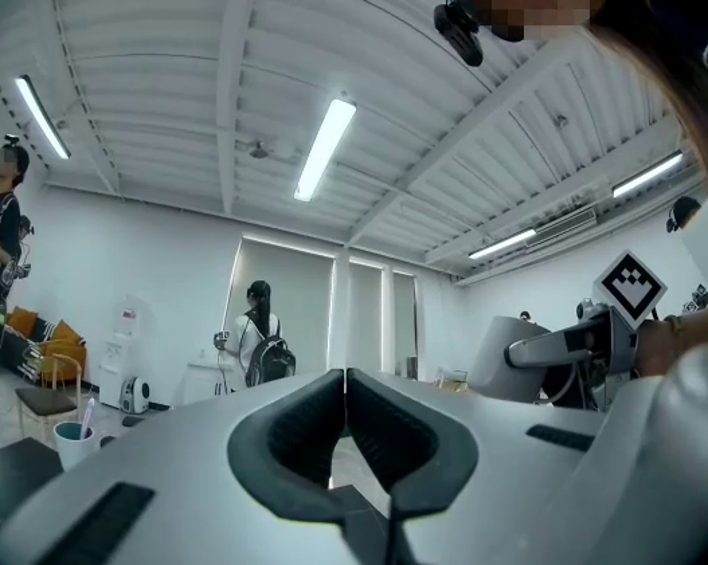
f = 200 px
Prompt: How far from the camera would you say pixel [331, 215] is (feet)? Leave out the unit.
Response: 10.4

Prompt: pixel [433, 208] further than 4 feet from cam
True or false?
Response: true

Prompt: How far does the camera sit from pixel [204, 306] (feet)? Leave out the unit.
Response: 8.4

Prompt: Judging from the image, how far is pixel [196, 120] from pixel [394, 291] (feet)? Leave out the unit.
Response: 13.6

